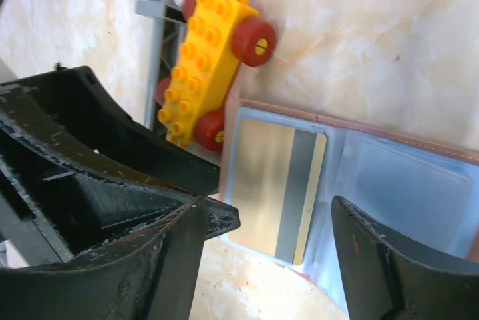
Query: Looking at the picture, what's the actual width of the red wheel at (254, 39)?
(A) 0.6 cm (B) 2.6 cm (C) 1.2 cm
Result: (B)
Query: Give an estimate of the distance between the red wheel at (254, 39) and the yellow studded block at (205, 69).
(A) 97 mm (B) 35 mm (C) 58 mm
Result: (B)
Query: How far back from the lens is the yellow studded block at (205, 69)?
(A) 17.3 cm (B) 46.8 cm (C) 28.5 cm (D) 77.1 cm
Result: (A)
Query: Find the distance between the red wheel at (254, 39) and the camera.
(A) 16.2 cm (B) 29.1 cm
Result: (A)
